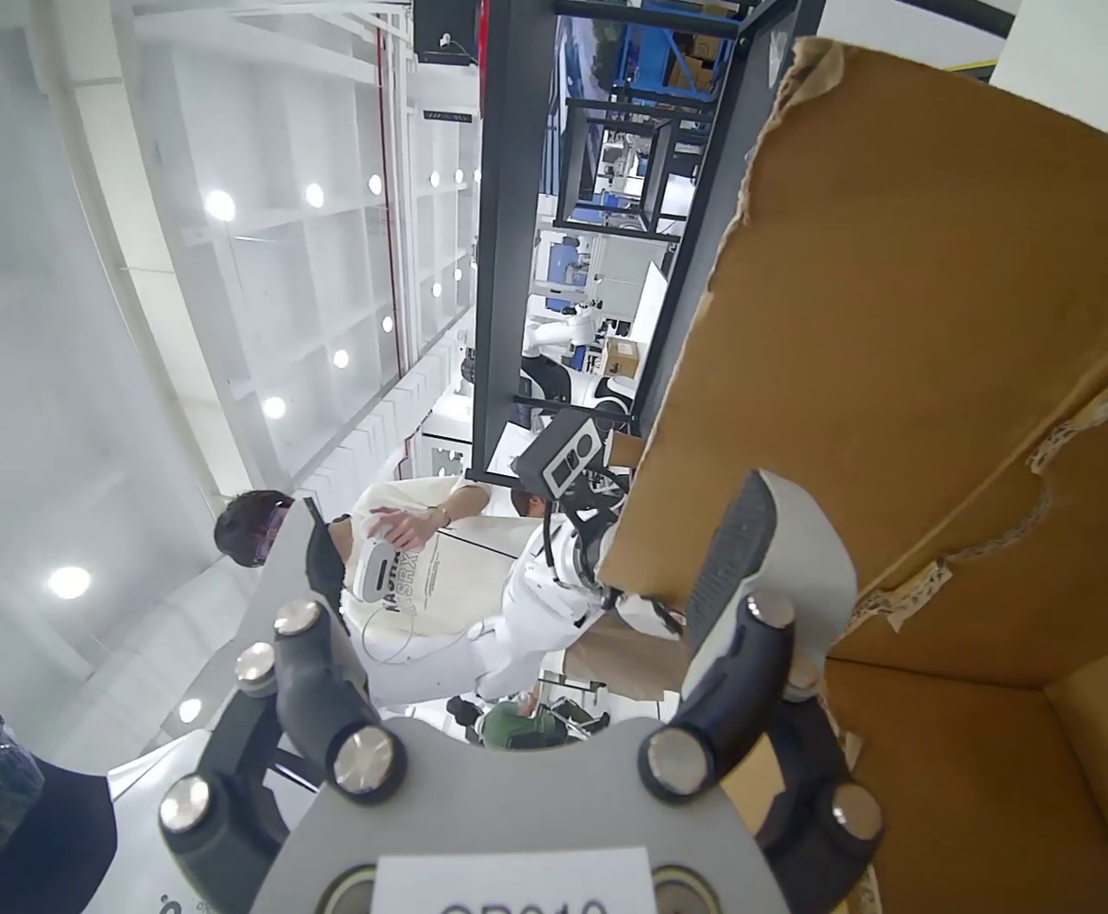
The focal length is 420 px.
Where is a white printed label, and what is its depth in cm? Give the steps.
Position in the image: (567, 880)
Edge pixels: (376, 880), (652, 880)
Size in pixels = 652 − 376 = 276 px
Physical size ≈ 3.1 cm
Depth = focal length × physical size ÷ size in pixels = 420 × 3.1 ÷ 276 = 4.7 cm
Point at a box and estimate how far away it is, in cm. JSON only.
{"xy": [913, 239], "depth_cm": 10.9}
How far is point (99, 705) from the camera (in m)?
2.403
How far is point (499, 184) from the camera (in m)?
0.515
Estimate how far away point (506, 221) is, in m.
0.578
